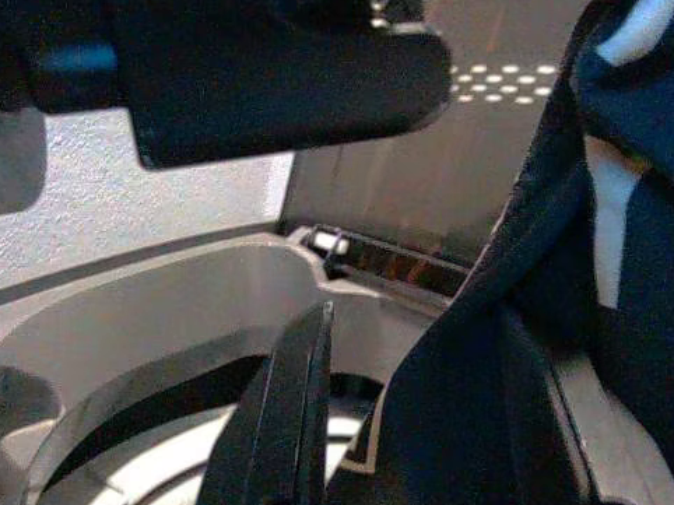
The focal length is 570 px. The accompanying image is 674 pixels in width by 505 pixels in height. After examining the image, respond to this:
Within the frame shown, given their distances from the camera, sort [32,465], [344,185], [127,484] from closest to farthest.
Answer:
[32,465] < [127,484] < [344,185]

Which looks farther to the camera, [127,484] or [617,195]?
[127,484]

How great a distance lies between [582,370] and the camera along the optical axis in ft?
0.27

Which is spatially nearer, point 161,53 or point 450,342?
point 161,53

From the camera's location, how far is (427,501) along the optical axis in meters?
0.11

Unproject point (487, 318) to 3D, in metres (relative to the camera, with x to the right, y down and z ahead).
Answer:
(0.029, 0.013, 0.108)

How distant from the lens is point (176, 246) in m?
0.36

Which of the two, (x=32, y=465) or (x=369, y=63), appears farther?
(x=32, y=465)

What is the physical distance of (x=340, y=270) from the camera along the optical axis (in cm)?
41.0

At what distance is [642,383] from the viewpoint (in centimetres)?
8.4

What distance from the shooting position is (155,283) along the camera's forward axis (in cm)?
33.4

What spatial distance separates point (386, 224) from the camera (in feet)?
1.37

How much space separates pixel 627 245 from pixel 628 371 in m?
0.02

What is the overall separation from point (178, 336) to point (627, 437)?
0.31 meters

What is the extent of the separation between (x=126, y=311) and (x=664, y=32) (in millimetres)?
300

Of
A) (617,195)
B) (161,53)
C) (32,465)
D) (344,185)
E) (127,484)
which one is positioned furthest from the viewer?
(344,185)

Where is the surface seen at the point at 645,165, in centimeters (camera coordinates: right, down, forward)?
(4.4, -1.2, 7.9)

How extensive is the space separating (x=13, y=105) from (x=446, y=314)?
0.08 meters

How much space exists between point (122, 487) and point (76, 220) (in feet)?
0.72

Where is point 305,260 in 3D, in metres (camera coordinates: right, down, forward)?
(-0.022, 0.006, 0.399)

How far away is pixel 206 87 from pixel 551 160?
6.2 centimetres

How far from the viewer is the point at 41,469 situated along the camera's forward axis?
25.7 centimetres

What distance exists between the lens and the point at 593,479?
6.7 cm
